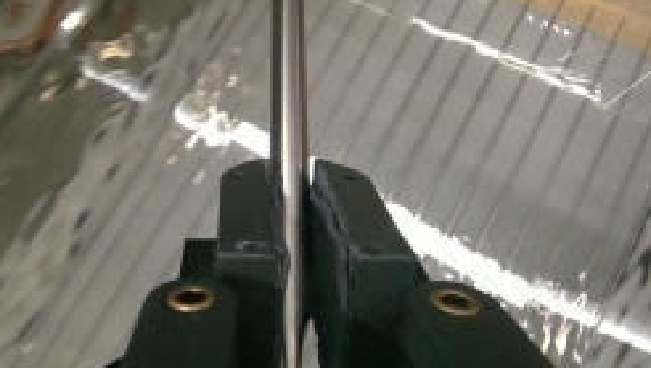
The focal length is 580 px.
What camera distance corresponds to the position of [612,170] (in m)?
0.192

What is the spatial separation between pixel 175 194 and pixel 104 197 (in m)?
0.024

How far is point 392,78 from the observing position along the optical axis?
201 millimetres

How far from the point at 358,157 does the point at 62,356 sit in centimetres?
11.5

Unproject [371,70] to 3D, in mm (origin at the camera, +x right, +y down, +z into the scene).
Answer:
(15, -39, 201)

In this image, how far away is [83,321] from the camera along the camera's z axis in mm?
176

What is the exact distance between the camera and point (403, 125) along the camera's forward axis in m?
0.196

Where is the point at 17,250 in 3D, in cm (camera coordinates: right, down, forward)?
(-9.4, 2.1, 16.4)

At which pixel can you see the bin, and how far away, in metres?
(490, 112), 0.198 metres

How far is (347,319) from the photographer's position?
77mm

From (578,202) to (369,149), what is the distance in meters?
0.064

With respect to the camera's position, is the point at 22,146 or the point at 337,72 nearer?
the point at 22,146

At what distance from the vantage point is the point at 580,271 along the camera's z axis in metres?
0.184

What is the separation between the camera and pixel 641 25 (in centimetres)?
20.5

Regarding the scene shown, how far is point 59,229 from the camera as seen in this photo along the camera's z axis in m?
0.173

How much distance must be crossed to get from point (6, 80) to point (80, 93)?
0.027 metres

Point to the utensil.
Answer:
(287,86)

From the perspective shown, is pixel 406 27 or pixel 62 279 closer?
pixel 62 279

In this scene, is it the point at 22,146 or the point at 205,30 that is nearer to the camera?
the point at 22,146
